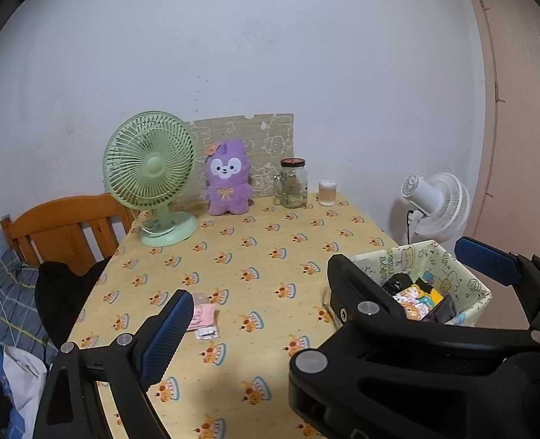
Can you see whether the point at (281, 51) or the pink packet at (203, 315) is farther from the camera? The point at (281, 51) is further.
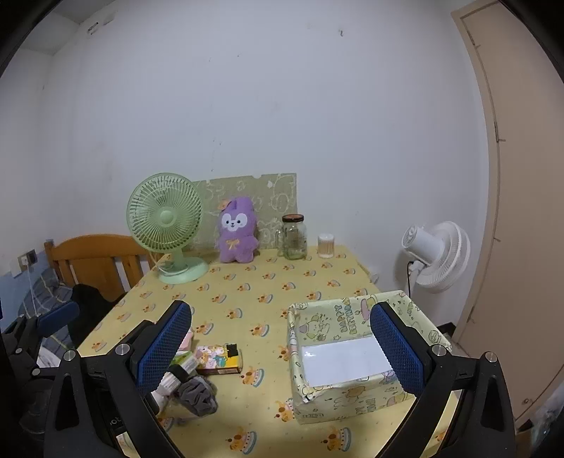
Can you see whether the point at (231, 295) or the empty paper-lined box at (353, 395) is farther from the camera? The point at (231, 295) is further.
